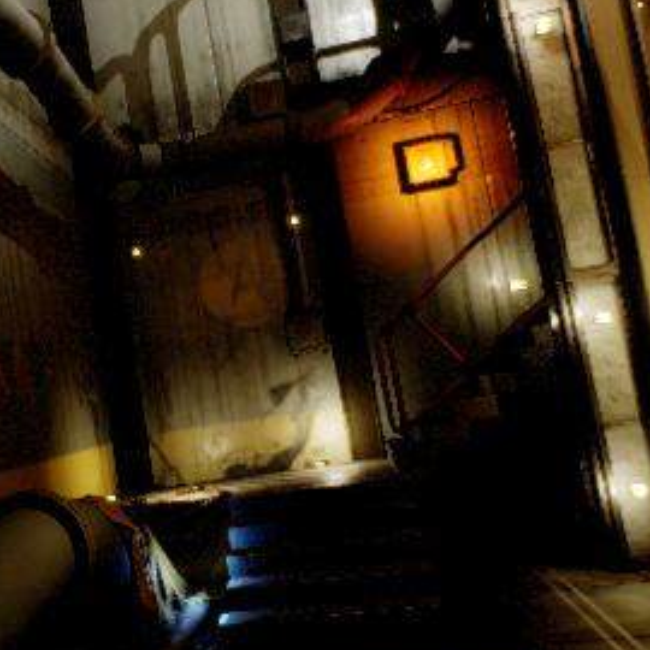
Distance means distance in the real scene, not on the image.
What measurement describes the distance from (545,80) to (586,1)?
843mm

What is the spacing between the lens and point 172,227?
1153cm

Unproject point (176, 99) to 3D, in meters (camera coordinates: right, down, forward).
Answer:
(-2.32, -3.47, 11.67)

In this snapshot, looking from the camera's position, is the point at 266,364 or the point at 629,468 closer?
the point at 629,468

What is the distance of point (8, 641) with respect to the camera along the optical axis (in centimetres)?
421

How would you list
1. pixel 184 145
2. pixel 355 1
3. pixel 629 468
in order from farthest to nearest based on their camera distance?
pixel 355 1
pixel 184 145
pixel 629 468

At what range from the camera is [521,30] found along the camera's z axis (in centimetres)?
896

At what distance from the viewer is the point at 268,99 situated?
11.4m

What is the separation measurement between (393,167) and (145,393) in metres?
4.92

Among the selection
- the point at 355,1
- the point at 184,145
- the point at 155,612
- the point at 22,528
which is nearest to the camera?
the point at 22,528

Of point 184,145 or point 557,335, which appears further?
point 184,145

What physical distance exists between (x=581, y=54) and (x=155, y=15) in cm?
629

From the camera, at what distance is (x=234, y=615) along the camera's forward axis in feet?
24.7

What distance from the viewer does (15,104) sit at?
935 cm

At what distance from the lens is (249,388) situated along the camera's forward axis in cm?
1135

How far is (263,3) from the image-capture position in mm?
11767

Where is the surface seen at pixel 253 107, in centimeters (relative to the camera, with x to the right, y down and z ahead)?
(-111, -322, 1144)

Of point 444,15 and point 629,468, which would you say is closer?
point 629,468

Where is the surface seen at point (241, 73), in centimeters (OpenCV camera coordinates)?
(-132, -381, 1170)

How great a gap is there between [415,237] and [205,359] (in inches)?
137

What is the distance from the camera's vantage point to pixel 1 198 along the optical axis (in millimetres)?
8349

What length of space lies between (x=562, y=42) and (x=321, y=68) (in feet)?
12.4

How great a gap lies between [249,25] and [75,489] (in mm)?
7338
